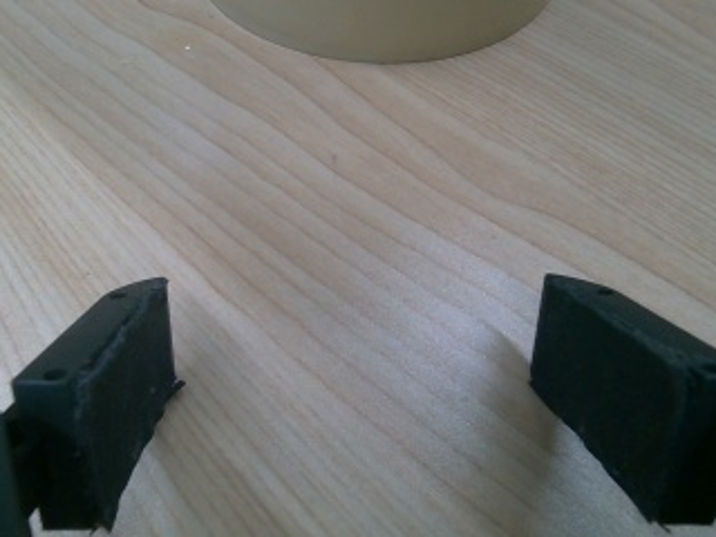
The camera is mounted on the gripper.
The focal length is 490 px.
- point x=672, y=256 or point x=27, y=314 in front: point x=27, y=314
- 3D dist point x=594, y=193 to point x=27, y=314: 14 cm
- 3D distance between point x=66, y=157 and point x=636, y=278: 15 cm
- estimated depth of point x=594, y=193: 13 cm
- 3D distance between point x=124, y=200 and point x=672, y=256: 14 cm
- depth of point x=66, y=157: 13 cm
